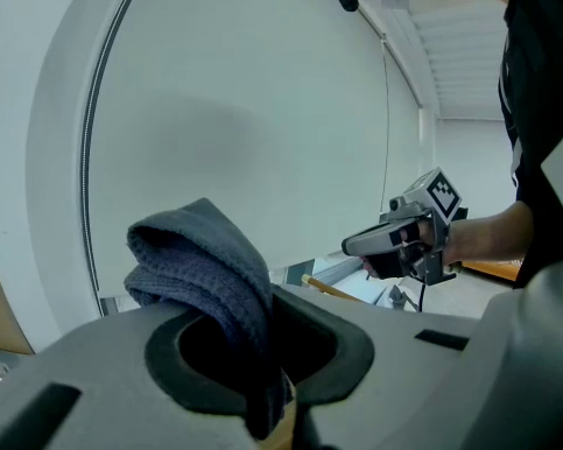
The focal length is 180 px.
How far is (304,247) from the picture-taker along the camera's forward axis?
0.839 meters

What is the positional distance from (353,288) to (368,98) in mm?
1387

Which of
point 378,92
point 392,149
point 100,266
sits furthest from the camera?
point 392,149

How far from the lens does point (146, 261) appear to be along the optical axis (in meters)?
0.073

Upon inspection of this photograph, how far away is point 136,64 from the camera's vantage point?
244 mm

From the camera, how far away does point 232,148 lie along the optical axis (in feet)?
1.621

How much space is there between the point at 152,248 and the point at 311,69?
917 mm

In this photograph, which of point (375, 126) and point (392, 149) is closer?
point (375, 126)

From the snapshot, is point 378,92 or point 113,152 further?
point 378,92

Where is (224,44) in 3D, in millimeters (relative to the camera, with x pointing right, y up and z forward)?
(-163, 576, 368)

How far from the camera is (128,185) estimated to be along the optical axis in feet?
1.105

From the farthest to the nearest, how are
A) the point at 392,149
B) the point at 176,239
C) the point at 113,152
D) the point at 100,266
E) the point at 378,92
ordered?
the point at 392,149
the point at 378,92
the point at 100,266
the point at 113,152
the point at 176,239

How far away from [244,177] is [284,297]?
508 mm

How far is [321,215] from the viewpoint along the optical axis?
860mm

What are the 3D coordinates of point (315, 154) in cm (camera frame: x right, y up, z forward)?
(15.6, 30.7, 74.0)

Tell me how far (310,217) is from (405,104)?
1.956 metres

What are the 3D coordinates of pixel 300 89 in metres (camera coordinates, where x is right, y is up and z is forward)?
(0.096, 0.554, 0.602)

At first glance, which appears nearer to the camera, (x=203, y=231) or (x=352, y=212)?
(x=203, y=231)

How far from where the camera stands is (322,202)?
0.844 m

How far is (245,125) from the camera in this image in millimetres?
500

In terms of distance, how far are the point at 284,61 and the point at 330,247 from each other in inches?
36.53

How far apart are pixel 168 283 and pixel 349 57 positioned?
1337 millimetres

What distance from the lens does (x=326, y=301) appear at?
90mm
